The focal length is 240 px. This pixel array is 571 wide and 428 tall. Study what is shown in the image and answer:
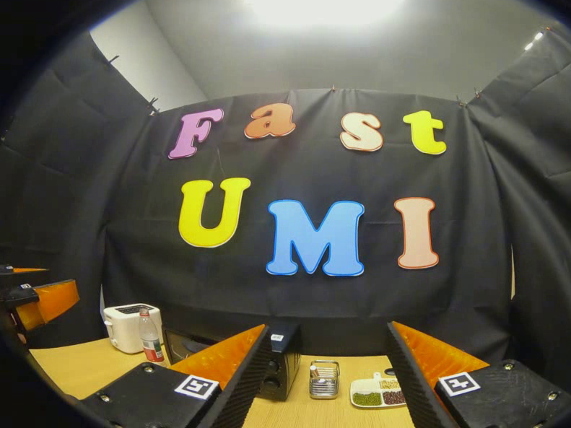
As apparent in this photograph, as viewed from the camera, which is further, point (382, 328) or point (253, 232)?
point (253, 232)

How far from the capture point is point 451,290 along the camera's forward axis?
63.2cm

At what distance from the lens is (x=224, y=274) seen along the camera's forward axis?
0.825 metres

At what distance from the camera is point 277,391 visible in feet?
1.210

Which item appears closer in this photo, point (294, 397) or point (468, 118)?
point (294, 397)

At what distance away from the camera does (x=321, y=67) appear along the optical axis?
1759mm

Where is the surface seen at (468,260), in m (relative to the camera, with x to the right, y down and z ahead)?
(0.661, 0.184, 0.635)

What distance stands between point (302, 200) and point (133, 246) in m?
0.832

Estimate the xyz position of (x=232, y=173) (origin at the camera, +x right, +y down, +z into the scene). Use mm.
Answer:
(-227, -192, 940)

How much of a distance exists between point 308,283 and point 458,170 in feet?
2.692

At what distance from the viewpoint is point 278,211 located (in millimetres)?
849

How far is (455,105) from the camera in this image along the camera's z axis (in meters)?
0.915

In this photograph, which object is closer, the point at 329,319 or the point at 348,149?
the point at 329,319

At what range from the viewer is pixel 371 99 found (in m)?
0.991

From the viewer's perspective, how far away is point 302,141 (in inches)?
36.88

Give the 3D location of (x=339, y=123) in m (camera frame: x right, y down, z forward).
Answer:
(0.225, -0.469, 0.947)

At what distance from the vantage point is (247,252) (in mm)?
830

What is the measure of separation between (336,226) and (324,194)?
143 millimetres

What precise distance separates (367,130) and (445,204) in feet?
1.612

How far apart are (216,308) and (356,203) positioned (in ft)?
2.279

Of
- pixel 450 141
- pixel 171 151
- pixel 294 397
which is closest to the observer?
pixel 294 397

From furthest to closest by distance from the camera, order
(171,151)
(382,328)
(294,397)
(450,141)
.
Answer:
(171,151) > (450,141) > (382,328) > (294,397)

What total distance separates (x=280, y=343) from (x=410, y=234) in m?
0.597
